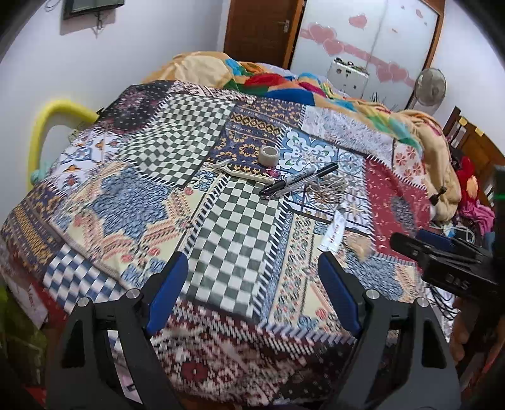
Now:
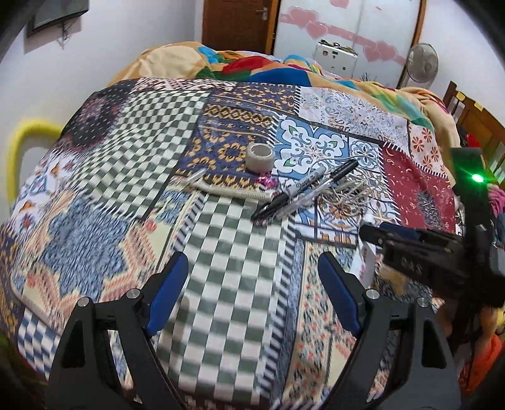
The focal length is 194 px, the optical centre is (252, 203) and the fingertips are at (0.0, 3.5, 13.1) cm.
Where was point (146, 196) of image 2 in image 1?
[185, 173]
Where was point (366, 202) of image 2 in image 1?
[343, 195]
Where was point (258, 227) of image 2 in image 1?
[263, 199]
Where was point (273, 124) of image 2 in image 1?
[281, 133]
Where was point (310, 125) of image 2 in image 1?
[309, 136]
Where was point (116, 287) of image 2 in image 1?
[157, 229]
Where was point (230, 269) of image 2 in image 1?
[242, 222]
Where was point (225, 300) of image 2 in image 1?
[237, 240]
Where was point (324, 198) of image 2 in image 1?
[311, 188]
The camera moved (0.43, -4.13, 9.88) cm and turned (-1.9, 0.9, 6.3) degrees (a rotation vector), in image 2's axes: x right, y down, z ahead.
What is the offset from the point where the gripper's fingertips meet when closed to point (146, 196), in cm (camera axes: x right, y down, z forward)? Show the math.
Same point in image 1: (185, 173)
Lens distortion: too large to triangulate
Depth by eye ≈ 21.4 cm
Right of the camera ≈ -13.1 cm
Down from the camera ≈ -0.8 cm
Offset = (right, down, depth) - fingertips = (-13.1, -0.8, 21.4) - (0.0, 3.5, 13.1) = (-13.1, -4.3, 8.3) cm
Between the fingers? no
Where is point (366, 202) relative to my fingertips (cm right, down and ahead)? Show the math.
Same point in image 1: (343, 195)
Lens distortion: too large to triangulate
Depth by eye ≈ 23.5 cm
Right of the camera ≈ 15.6 cm
Down from the camera ≈ -0.2 cm
Offset = (right, down, depth) - fingertips = (15.6, -0.2, 23.5) - (0.0, 3.5, 13.1) = (15.6, -3.7, 10.4) cm
Between the fingers? no
